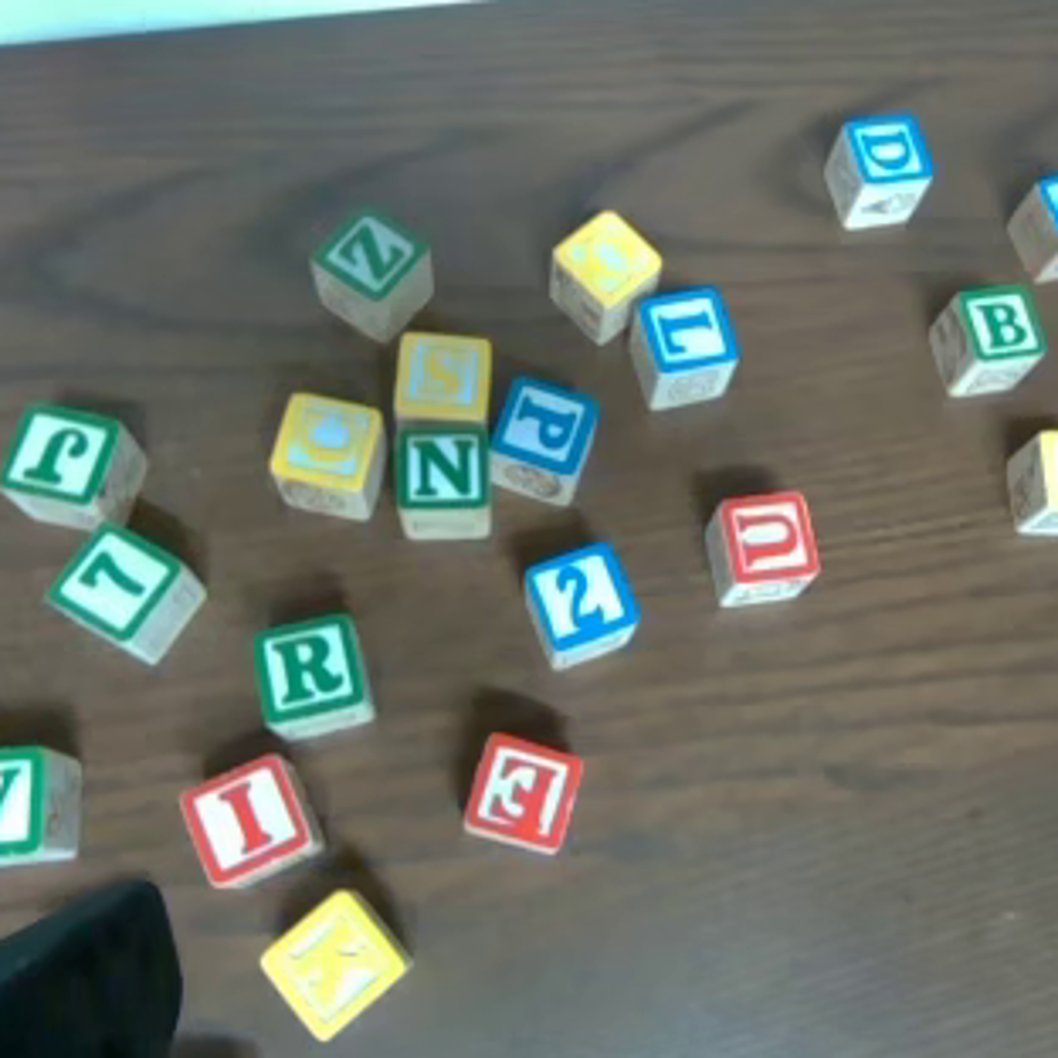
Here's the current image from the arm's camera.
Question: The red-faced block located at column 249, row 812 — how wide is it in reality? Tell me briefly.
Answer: Something like 0.032 m.

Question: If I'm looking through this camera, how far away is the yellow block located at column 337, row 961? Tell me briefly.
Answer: Depth: 0.312 m.

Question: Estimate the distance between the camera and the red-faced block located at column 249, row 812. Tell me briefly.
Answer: Looks like 0.319 m.

